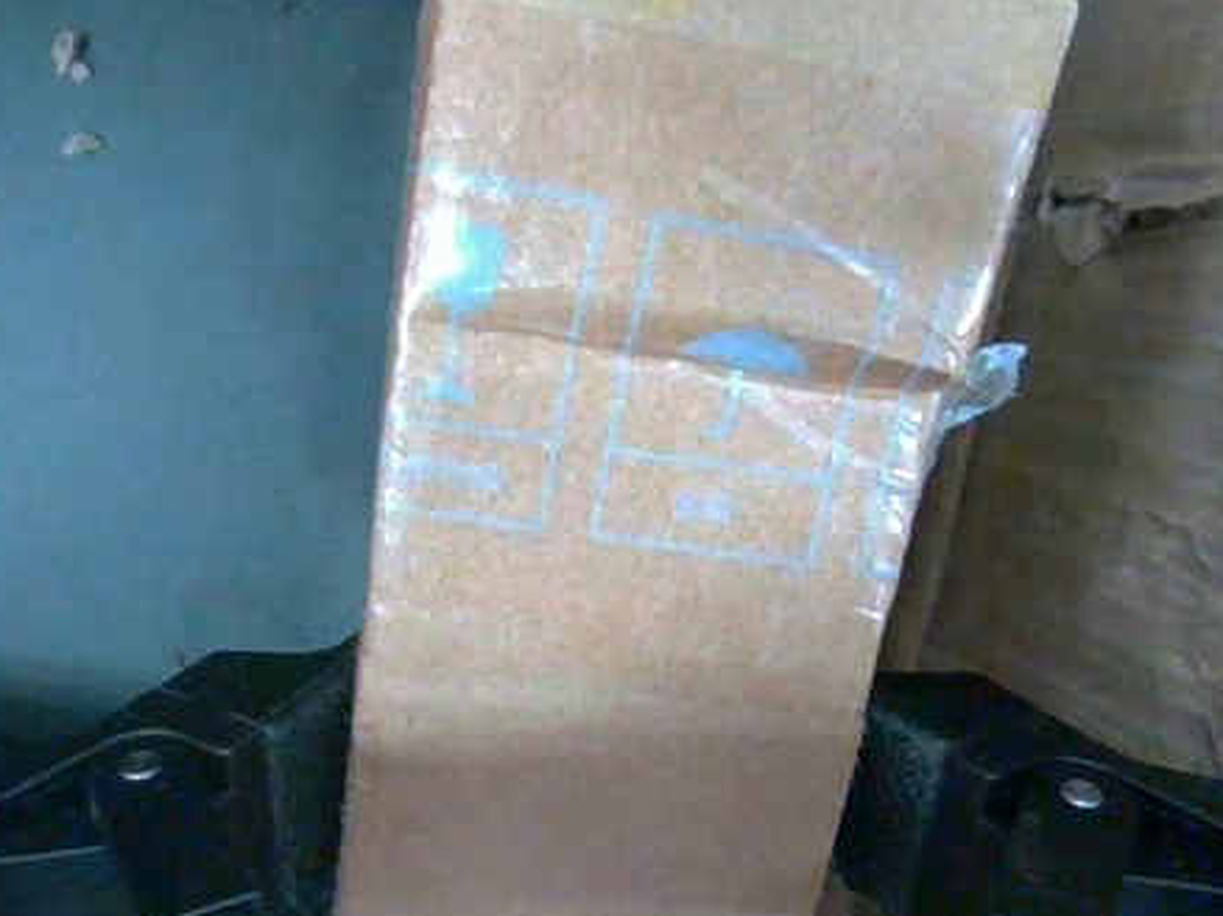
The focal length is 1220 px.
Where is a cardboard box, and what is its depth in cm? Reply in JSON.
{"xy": [738, 68], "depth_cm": 10.9}
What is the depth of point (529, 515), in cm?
11.9
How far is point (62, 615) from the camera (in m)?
0.28
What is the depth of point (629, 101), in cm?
11.0
